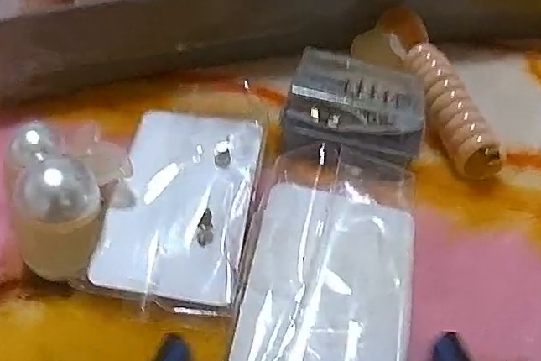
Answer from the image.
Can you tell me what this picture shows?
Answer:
It shows white cards in clear plastic packets, a small dark packet, a claw-like item with big pearly beads and a ridged peach-coloured item on a colourful surface.
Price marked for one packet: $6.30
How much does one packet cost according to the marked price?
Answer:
One packet costs $6.30.
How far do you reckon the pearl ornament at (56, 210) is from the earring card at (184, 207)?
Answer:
That's roughly 36mm.
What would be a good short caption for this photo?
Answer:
Small accessories on colourful fabric
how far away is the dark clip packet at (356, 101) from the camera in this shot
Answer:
The camera is 157mm from the dark clip packet at (356, 101).
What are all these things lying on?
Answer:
A colourful patterned cloth
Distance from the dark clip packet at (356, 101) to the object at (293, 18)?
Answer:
Estimated: 50mm.
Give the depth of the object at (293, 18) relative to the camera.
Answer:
Approximately 183mm.
